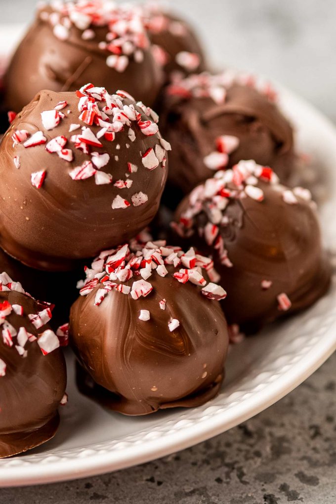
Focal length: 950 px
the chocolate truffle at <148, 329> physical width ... 32mm
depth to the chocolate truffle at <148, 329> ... 189mm
